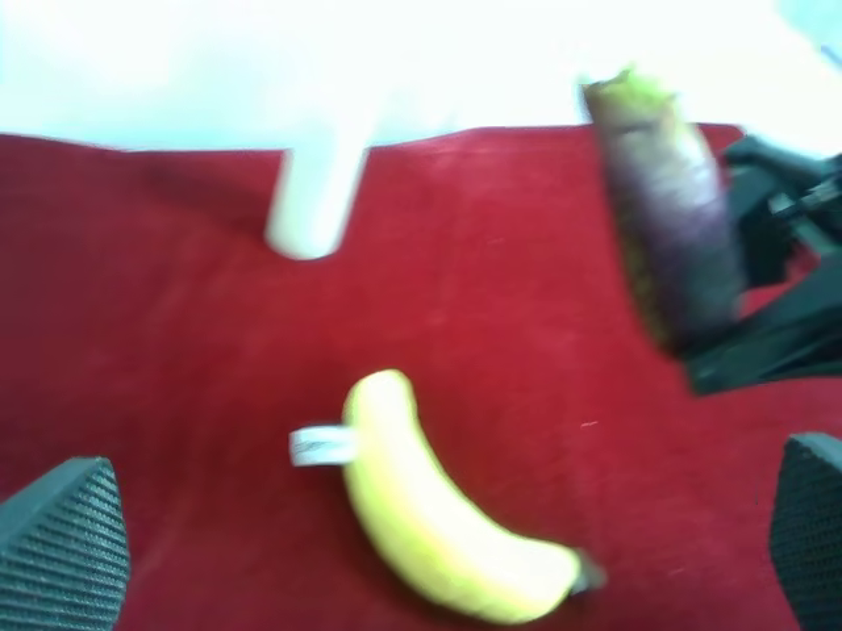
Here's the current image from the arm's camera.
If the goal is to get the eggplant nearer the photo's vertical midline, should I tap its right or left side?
right
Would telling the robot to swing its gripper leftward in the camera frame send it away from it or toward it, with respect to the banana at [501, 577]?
away from it
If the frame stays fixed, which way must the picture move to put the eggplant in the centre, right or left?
left
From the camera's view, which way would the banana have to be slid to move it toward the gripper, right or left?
left
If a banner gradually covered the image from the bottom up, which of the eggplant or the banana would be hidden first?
the banana
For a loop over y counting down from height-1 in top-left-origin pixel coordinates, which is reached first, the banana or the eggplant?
the banana
